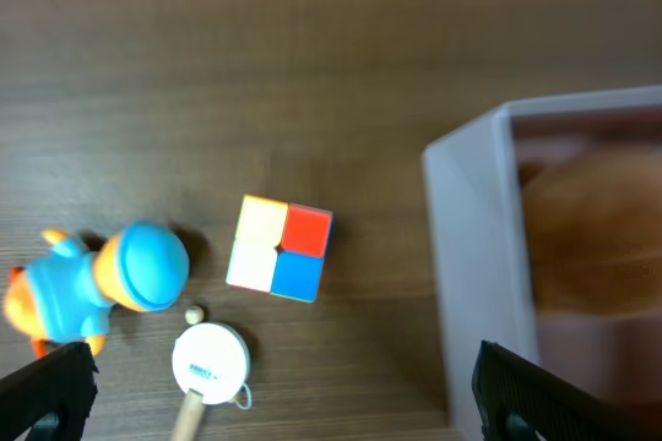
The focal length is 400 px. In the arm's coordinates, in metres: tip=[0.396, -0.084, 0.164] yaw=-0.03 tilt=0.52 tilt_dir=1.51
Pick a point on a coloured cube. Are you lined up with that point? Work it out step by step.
Coloured cube: at (282, 249)
Where the gripper would land: (279, 297)
Offset right in the image ≈ 0.001 m
Offset up in the image ≈ 0.026 m
Image right, in the arm's axes = (cos(yaw), sin(yaw)) = (cos(-0.03), sin(-0.03)) = (1.000, -0.030)
Image up, in the arm's axes = (-sin(yaw), cos(yaw)) = (0.030, 1.000)
Move = offset right × image right + offset up × image up = 0.001 × (1.000, -0.030) + 0.026 × (0.030, 1.000) = (0.002, 0.026) m
Goal = tip + move = (0.396, -0.084) + (0.002, 0.026) = (0.398, -0.058) m
Length of the move = √(0.002² + 0.026²) = 0.026 m
Lined up (within 0.02 m)? 0.026 ≥ 0.02, so no
